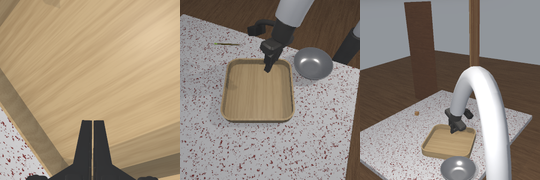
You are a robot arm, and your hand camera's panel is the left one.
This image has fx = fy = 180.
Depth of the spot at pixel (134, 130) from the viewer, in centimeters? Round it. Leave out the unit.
20
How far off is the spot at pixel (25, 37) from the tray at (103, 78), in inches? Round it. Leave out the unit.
4
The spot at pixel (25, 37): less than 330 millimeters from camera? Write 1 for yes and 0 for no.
1
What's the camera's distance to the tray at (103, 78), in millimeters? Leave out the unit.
196
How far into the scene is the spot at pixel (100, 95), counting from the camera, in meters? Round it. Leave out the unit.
0.20
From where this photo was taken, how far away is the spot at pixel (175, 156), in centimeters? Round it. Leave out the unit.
19
